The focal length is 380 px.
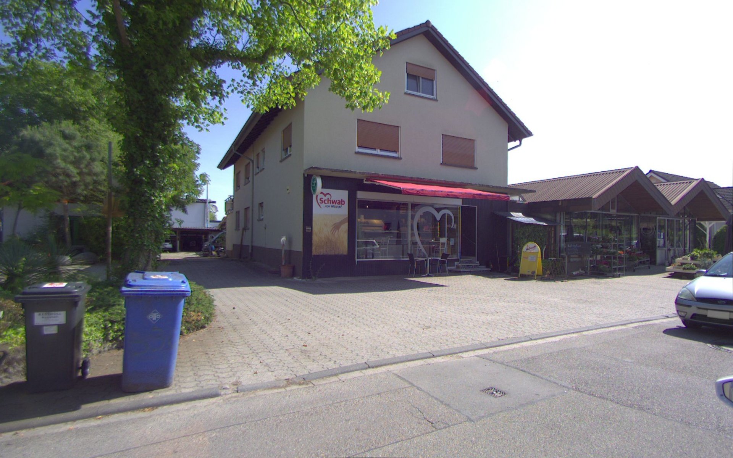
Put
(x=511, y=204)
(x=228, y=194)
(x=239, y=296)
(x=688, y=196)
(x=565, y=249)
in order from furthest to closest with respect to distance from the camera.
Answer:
(x=228, y=194)
(x=688, y=196)
(x=511, y=204)
(x=565, y=249)
(x=239, y=296)

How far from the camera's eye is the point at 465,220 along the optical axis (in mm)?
17237

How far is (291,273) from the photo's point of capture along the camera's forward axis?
44.9 feet

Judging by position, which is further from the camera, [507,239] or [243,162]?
[243,162]

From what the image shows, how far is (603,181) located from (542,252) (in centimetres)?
392

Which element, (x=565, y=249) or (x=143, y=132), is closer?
(x=143, y=132)

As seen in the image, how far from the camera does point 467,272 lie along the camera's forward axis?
15.1 meters

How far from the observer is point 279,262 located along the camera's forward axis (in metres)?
13.7

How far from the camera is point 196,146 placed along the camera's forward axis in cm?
3496

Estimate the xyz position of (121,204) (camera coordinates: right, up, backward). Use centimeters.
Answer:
(-425, 46, -644)

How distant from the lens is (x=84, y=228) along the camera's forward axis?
1682 cm

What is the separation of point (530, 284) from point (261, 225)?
12.6m

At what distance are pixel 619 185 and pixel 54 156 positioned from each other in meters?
23.4

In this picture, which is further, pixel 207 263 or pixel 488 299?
pixel 207 263

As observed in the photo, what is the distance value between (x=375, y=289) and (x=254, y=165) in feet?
42.4

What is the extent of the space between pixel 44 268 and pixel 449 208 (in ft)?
48.1

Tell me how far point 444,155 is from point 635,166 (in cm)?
898

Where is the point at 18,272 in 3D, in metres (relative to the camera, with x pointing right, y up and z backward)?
(-5.29, -0.60, -5.68)

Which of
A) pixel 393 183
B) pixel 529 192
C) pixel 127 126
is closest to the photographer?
pixel 127 126

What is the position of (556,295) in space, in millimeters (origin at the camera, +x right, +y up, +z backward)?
(5214, -1705, -10463)

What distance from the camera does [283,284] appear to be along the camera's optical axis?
11.2 meters

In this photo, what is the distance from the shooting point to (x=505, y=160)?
698 inches

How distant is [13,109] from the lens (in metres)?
21.0
